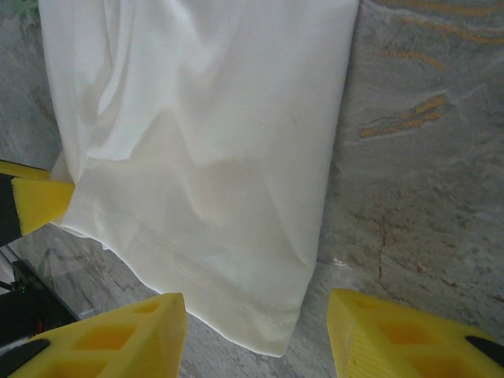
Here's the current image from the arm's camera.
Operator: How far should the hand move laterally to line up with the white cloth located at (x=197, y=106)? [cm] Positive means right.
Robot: -2.3
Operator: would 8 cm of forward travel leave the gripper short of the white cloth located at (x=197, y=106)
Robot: no
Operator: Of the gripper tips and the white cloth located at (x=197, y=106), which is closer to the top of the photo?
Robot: the white cloth located at (x=197, y=106)
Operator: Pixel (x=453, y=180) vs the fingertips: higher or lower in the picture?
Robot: higher
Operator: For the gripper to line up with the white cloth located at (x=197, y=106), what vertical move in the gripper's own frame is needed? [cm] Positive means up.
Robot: +4.9
